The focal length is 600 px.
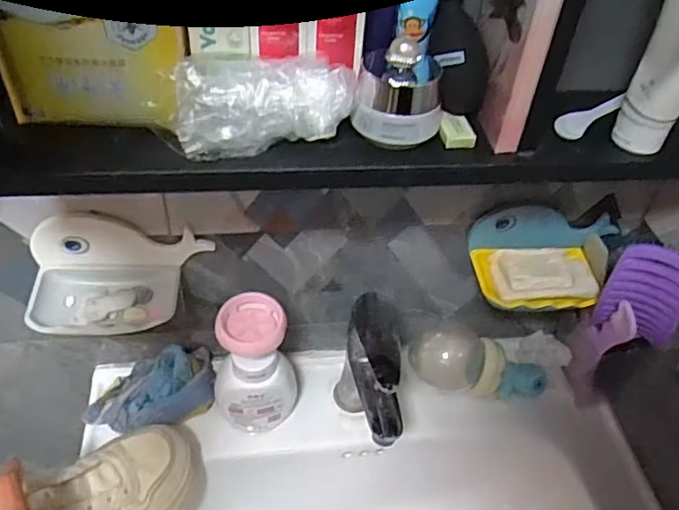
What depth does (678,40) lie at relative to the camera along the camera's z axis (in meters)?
0.385

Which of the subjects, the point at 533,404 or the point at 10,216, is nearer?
the point at 10,216

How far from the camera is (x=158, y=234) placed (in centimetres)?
55.5

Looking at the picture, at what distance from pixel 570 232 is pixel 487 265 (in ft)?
0.309

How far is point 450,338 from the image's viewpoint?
27.20 inches

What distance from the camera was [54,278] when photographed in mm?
558

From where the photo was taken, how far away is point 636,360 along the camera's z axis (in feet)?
2.045

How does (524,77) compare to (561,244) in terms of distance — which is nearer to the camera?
(524,77)

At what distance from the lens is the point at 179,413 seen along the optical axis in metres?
0.613

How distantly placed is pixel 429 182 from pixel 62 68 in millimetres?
246

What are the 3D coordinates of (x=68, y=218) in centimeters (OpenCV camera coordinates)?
(-23.9, -3.2, 53.0)

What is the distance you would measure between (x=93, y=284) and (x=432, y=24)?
0.387 metres

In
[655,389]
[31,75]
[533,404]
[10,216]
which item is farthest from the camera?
[533,404]

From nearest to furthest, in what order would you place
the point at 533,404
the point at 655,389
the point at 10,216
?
1. the point at 10,216
2. the point at 655,389
3. the point at 533,404

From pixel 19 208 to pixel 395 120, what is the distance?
1.119ft

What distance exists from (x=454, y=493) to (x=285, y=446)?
0.209m

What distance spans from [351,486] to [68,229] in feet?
1.416

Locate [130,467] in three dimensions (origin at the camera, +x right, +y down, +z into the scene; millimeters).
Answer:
(-190, 193, 544)

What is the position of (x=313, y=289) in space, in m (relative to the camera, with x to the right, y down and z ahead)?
(-0.028, 0.037, 0.636)

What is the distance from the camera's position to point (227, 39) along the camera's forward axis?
0.393m

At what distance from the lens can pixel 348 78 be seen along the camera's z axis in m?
0.398

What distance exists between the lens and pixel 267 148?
0.409 metres

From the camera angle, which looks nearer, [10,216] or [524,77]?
[524,77]
